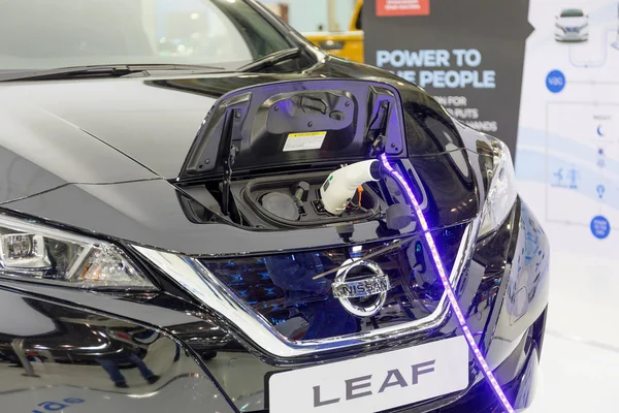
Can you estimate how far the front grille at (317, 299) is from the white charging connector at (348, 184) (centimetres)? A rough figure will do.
34 cm.
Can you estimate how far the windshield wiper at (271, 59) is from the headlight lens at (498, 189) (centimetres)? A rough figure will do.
109 cm.
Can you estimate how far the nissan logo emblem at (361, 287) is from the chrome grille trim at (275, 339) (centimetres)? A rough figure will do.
26 cm.
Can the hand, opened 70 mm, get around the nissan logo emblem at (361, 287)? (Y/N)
N.
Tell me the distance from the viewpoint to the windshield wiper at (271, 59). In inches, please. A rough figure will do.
158 in.
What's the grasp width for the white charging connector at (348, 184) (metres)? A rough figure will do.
0.08 m.
